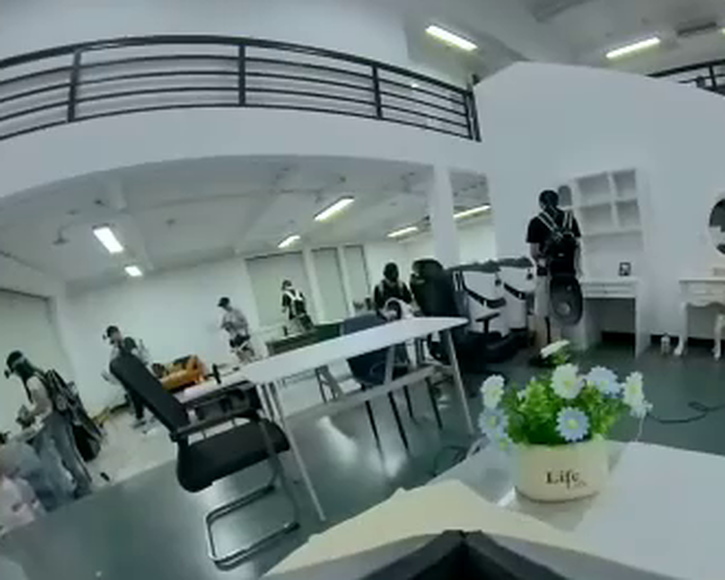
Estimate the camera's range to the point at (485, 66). 5.04 m.
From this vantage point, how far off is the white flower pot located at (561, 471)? 0.29 m.
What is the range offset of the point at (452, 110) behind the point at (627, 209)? 1.71 m.
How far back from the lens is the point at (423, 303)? 2.62 m.
